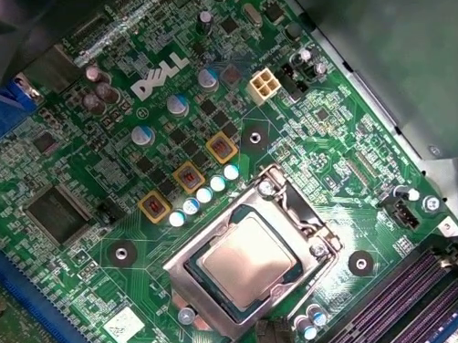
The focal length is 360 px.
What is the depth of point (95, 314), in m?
0.151
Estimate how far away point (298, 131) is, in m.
0.161
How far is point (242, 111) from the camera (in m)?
0.158
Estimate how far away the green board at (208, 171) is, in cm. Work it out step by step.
Actual size ≈ 15.9 cm
Edge pixels: (58, 308), (331, 61)
Apparent size = √((331 − 58)² + (308 − 61)²) = 368 px
Depth = focal length × actual size ÷ apparent size = 360 × 15.9 ÷ 368 = 15.6 cm
